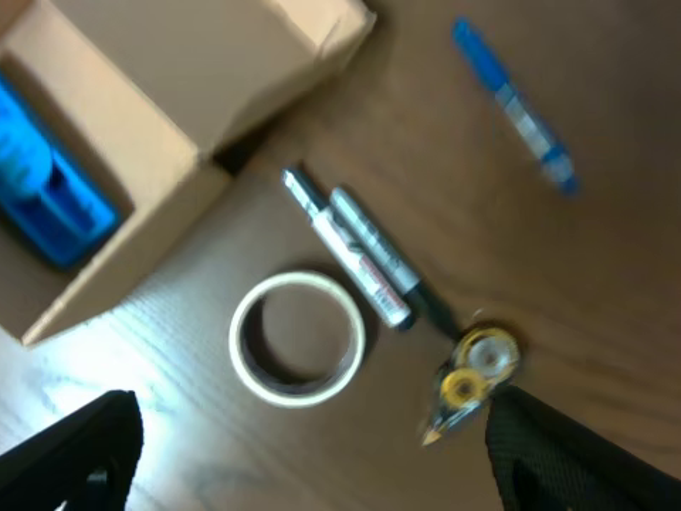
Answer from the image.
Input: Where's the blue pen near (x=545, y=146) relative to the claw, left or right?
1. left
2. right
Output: 2. right
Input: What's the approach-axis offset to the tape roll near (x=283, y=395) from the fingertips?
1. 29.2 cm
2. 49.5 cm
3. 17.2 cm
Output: 3. 17.2 cm
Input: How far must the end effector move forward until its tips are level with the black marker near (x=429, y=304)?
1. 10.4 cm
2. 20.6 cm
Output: 2. 20.6 cm
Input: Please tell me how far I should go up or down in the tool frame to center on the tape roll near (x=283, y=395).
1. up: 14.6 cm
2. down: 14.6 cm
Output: 2. down: 14.6 cm
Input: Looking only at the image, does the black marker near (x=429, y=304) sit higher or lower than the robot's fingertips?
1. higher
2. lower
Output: 1. higher
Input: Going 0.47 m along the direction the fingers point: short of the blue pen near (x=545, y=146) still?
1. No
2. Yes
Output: 1. No
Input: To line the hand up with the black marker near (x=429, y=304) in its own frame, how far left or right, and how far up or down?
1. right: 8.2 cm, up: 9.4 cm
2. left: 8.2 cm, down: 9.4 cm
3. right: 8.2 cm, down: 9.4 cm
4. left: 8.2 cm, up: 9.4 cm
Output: 3. right: 8.2 cm, down: 9.4 cm
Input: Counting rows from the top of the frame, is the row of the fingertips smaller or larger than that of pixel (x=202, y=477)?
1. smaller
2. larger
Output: 1. smaller
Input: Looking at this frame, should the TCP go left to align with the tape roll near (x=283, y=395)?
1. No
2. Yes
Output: 2. Yes
